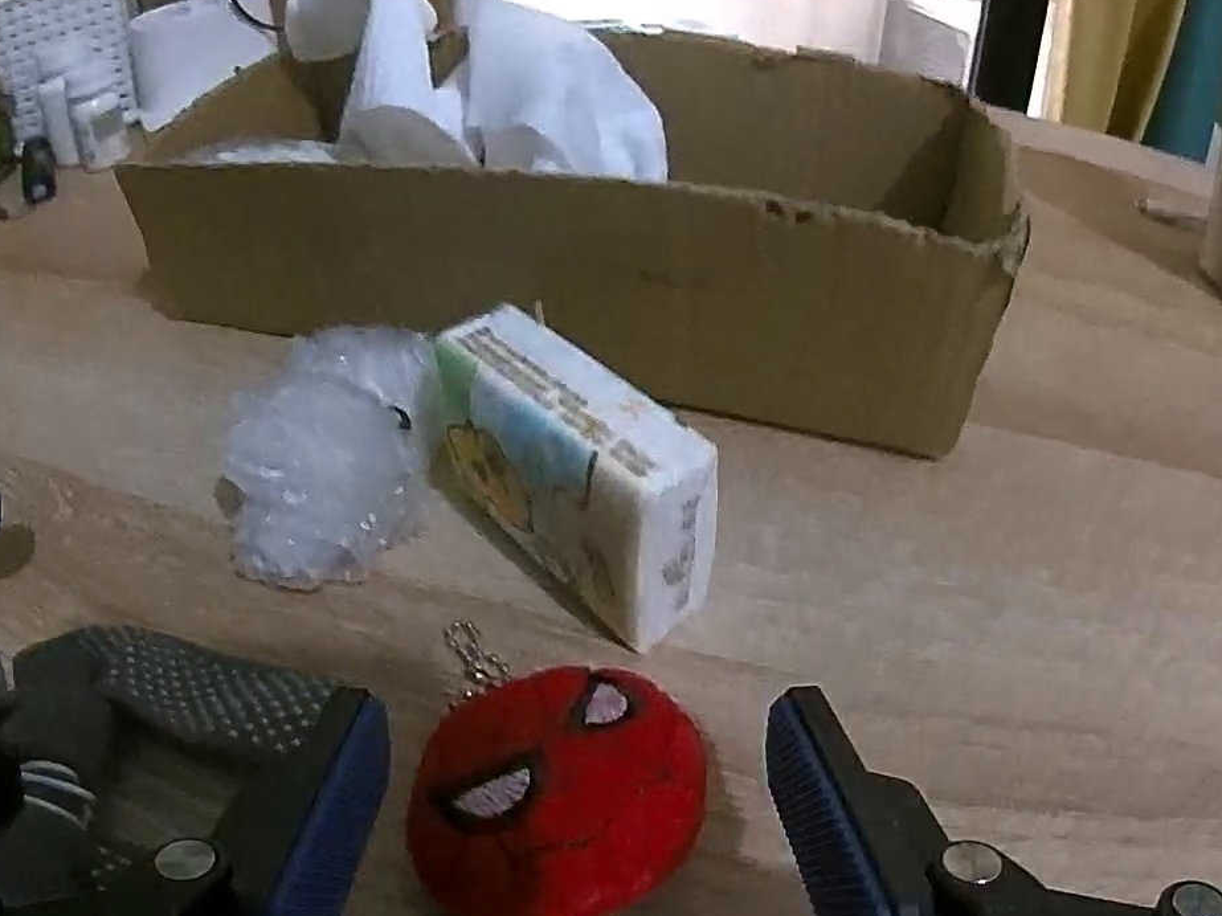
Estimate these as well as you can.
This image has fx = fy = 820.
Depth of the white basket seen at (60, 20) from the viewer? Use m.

Depth: 0.368 meters.

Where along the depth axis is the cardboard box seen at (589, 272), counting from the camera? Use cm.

Roughly 18.9 centimeters from the viewpoint.

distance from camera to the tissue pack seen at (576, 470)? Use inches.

5.6 inches from the camera.

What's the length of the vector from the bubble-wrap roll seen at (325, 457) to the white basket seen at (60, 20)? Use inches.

Just about 17.3 inches.

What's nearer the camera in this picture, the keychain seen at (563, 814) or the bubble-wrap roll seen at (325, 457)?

The closer one is the keychain.

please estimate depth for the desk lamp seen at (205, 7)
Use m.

That's 0.396 meters.

